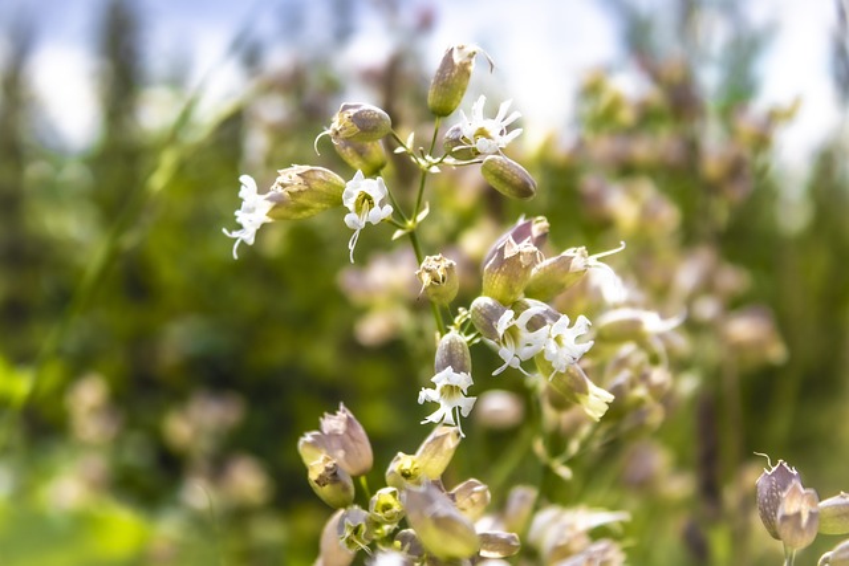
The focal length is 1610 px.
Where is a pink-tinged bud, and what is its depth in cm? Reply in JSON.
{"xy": [439, 524], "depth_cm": 26.6}
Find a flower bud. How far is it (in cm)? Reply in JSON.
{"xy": [304, 192], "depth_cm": 32.1}
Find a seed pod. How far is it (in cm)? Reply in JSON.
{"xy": [508, 176], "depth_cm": 31.0}
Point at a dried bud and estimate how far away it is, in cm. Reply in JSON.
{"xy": [787, 507], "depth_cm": 28.7}
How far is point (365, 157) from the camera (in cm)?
32.2
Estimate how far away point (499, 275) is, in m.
0.306
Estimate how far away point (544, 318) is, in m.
0.298
